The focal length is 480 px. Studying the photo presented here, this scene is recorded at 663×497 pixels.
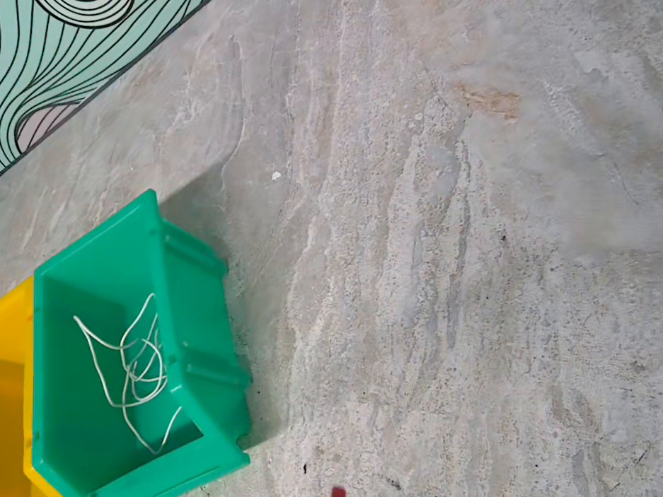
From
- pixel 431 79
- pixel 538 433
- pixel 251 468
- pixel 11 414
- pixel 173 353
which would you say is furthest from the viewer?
pixel 11 414

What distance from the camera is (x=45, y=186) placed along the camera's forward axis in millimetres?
559

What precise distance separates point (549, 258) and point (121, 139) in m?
0.444

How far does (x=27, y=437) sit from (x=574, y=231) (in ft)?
1.175

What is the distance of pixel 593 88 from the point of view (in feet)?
0.982

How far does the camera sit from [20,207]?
57.0cm

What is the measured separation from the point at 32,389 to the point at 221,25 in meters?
0.370

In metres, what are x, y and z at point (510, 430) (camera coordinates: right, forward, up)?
(0.096, 0.252, -0.092)

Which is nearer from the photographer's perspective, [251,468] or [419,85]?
[251,468]

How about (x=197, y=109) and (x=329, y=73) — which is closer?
(x=329, y=73)

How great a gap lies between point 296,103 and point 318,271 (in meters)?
0.152

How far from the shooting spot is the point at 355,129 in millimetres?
374

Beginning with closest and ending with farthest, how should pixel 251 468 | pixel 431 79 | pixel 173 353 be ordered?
pixel 173 353
pixel 251 468
pixel 431 79

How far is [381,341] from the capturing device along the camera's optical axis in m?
0.303

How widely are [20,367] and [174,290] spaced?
0.240 m

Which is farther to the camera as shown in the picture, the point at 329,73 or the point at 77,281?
the point at 329,73

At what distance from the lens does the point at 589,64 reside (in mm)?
306

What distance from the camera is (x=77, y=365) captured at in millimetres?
345

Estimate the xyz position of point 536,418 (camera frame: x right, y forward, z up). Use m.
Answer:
(0.109, 0.248, -0.085)

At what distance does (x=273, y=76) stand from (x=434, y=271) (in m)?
0.241

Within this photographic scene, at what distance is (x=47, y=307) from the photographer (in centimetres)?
34.6

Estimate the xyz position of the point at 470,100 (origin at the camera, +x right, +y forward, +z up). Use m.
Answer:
(0.097, 0.337, 0.096)

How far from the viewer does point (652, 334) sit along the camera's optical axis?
23.9cm
